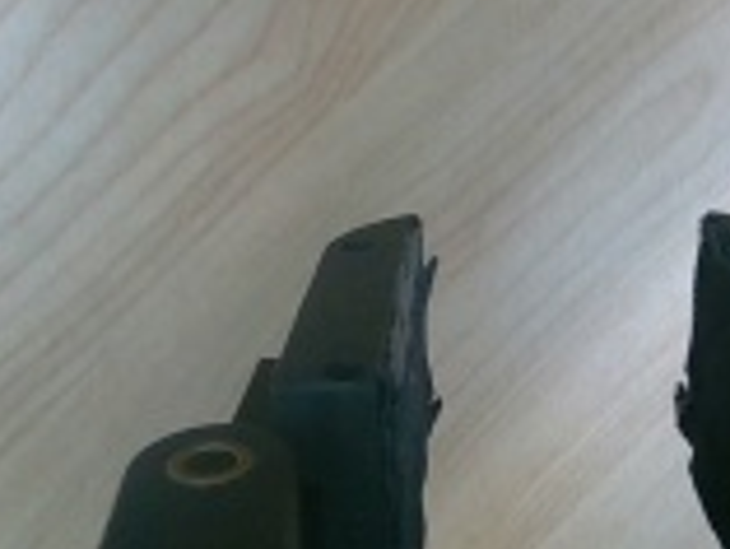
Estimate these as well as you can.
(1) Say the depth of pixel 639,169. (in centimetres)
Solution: 19.8
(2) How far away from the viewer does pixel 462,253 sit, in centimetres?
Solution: 20.1
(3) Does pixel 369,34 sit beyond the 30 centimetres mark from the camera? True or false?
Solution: False
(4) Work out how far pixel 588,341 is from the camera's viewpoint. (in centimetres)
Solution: 20.1
